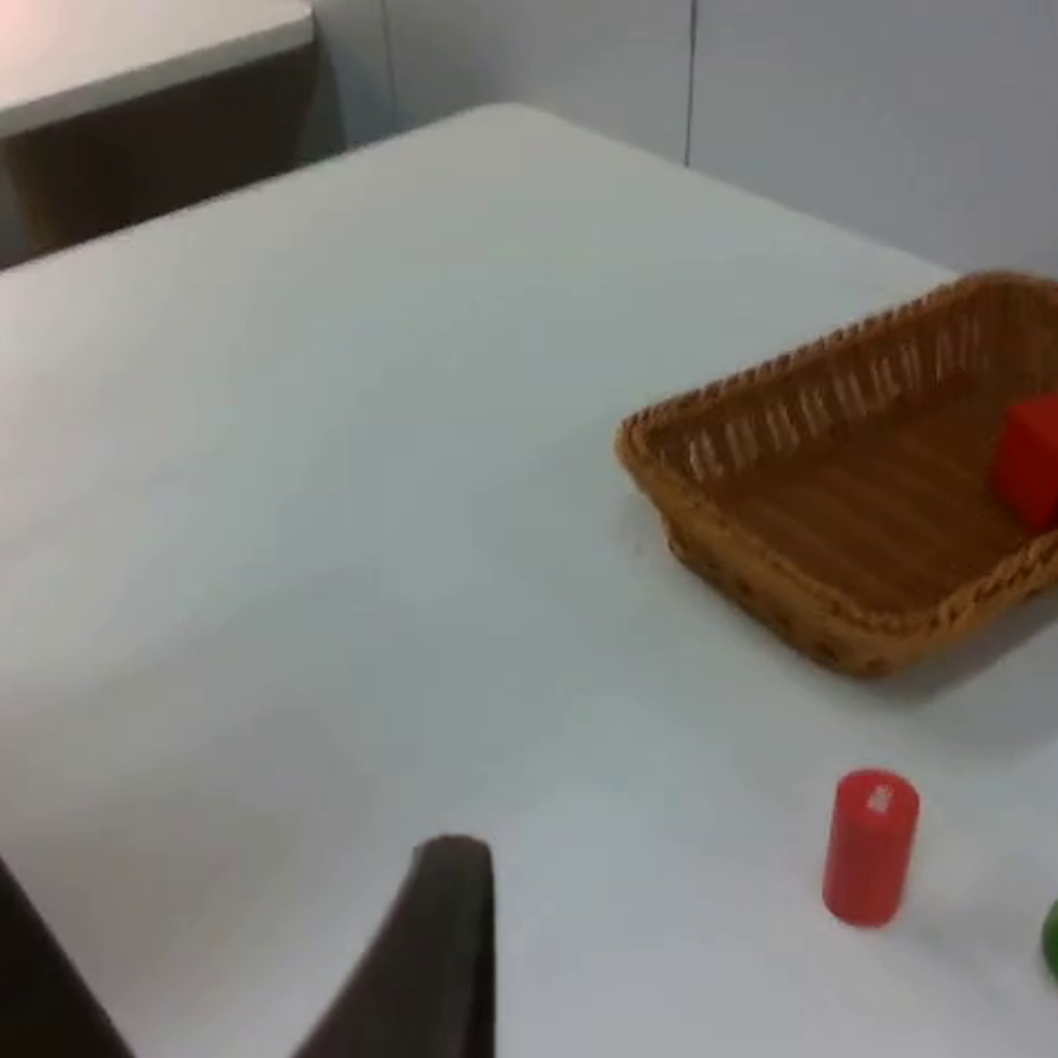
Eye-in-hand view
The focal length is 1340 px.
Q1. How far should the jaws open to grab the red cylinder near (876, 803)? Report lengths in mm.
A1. It measures about 28mm.

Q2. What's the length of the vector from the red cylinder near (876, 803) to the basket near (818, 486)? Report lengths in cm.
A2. approx 26.6cm

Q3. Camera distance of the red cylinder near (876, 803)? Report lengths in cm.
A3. About 47.3cm from the camera.

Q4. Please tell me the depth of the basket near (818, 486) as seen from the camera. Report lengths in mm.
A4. I'd say 704mm.

